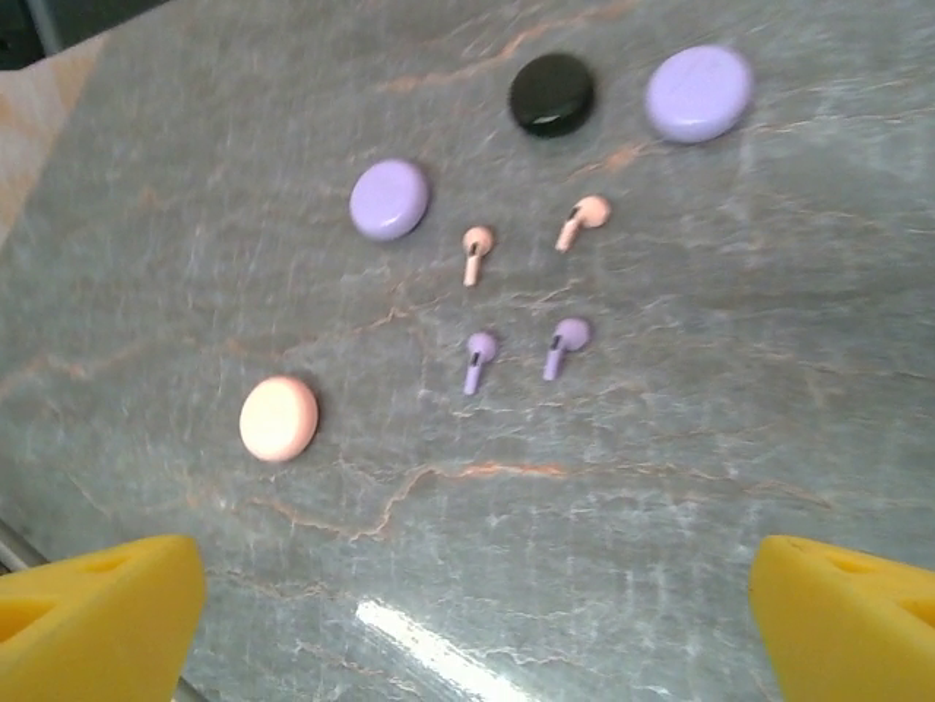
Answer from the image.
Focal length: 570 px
(1) The black disc at pixel (552, 88) is fixed in place; which horizontal direction should the purple disc at pixel (699, 91) be shifted to reach it?
Solution: left
(2) What's the vertical direction in the image for the gripper to retreat from the purple disc at pixel (699, 91)?
Solution: down
(3) Would the gripper's fingertips be past the black disc at pixel (552, 88) after a 5 inches push forward?
Solution: no
